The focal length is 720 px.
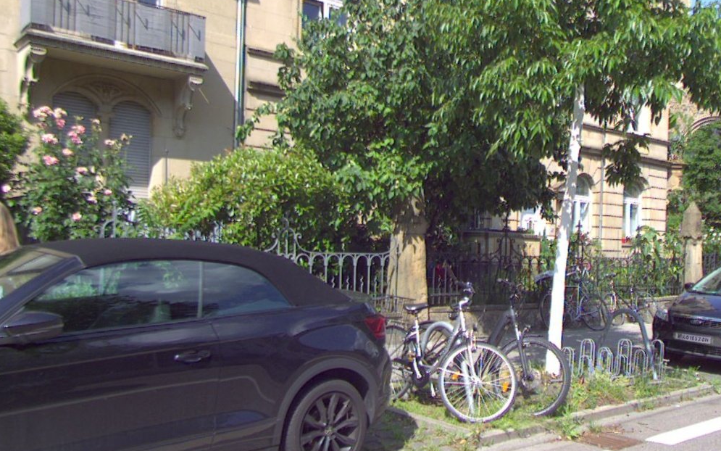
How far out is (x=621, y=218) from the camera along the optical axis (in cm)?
2436

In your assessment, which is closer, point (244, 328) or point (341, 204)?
point (244, 328)

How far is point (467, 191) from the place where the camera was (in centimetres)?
1157

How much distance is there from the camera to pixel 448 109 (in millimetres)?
8835

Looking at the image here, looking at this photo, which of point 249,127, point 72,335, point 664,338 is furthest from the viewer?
point 249,127

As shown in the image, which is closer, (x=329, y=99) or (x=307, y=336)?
(x=307, y=336)

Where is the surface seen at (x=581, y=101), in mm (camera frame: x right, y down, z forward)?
(2920, -1573, 9439)

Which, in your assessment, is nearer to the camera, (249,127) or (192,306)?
(192,306)

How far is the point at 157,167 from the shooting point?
14.6 meters

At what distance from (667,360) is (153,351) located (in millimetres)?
8270

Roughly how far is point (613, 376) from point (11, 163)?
856 cm

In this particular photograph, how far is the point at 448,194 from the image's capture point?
12364 mm

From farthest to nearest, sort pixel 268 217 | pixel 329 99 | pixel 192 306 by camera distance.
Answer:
pixel 329 99 → pixel 268 217 → pixel 192 306

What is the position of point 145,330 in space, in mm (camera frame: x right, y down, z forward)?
(-1175, 558, 3977)

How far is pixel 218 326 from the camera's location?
4.25 metres

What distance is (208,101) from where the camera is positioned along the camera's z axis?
15.3m

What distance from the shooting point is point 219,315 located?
4.44 m

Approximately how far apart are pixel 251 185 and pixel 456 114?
2.83 meters

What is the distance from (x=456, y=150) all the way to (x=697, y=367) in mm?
4129

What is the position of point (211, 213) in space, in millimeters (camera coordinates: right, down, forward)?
(-1911, -144, 9436)

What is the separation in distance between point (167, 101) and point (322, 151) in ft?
15.5

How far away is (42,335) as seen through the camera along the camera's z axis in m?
3.57

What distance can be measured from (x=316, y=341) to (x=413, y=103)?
281 inches
